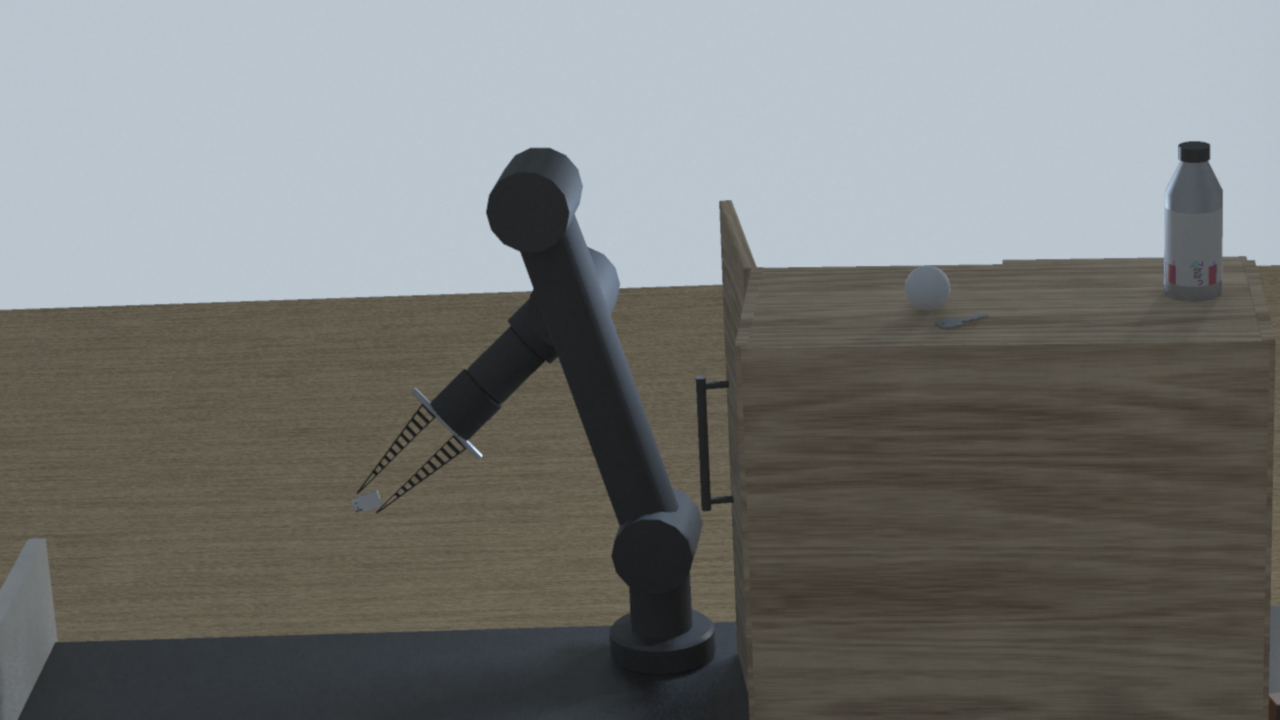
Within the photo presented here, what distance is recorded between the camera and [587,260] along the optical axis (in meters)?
3.46

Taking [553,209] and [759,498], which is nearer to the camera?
[759,498]

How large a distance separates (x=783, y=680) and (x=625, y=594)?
299.2cm

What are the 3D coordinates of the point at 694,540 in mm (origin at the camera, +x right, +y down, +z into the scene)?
(60, 198, 3543)

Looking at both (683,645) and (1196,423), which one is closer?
(1196,423)

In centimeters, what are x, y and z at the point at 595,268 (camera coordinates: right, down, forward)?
(-4.9, -10.0, 353.9)

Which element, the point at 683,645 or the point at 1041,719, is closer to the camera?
the point at 1041,719

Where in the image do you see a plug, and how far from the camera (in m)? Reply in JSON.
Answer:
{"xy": [367, 502], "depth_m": 3.594}

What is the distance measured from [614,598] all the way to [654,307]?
5.611ft

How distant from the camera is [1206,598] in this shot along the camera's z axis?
3.02 metres

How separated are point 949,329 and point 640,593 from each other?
2.265 feet

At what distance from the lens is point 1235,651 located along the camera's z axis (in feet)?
9.96

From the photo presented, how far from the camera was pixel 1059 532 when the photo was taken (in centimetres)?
301.2

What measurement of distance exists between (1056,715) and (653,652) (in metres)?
0.61

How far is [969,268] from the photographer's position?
3172 millimetres

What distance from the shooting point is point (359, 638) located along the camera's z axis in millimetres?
3695

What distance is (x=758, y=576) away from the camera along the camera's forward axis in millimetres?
3057

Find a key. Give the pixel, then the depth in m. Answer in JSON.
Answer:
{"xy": [957, 322], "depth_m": 3.011}

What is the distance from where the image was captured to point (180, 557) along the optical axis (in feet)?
20.83
